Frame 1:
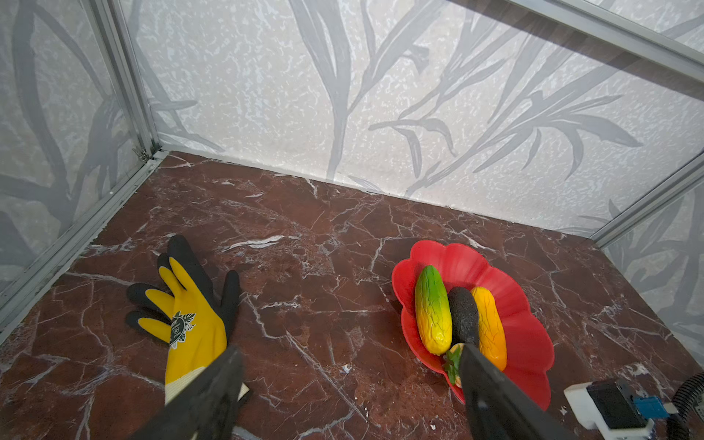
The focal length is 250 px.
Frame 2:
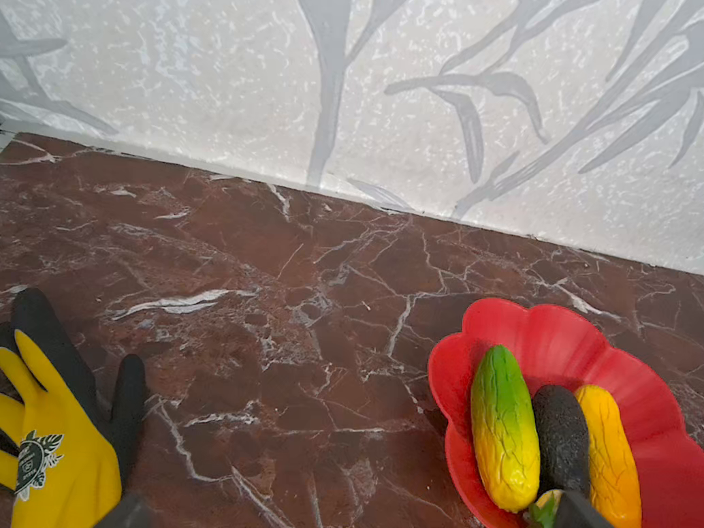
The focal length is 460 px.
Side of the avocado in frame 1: right.
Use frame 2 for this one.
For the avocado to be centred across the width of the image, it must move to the left.
